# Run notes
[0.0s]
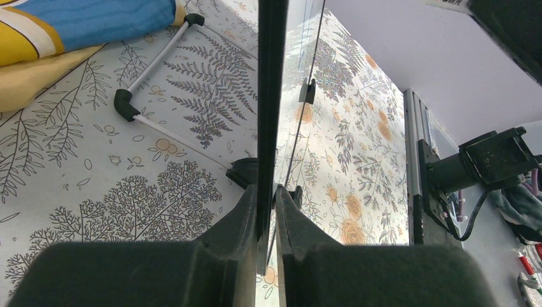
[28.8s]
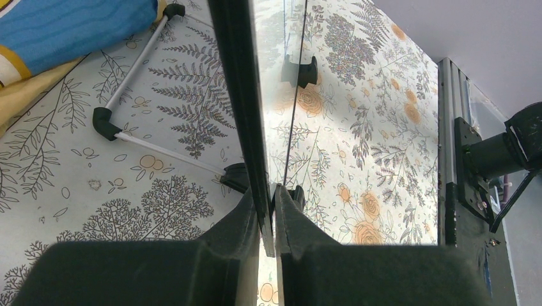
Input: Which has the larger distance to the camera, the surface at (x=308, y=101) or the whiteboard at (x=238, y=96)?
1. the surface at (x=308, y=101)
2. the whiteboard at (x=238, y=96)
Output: 1. the surface at (x=308, y=101)
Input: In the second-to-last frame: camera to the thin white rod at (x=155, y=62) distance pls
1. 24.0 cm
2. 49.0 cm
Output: 1. 24.0 cm
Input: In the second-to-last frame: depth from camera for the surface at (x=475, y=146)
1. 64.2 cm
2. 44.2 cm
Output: 2. 44.2 cm
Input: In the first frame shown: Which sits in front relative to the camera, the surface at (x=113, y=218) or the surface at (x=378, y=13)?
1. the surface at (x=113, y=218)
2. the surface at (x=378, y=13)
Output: 1. the surface at (x=113, y=218)
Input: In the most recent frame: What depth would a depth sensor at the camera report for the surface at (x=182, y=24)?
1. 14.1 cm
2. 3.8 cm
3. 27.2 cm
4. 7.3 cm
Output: 3. 27.2 cm
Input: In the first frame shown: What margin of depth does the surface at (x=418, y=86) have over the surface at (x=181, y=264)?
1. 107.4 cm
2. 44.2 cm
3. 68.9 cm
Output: 3. 68.9 cm
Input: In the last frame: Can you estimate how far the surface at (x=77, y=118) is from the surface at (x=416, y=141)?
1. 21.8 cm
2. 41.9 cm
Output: 2. 41.9 cm
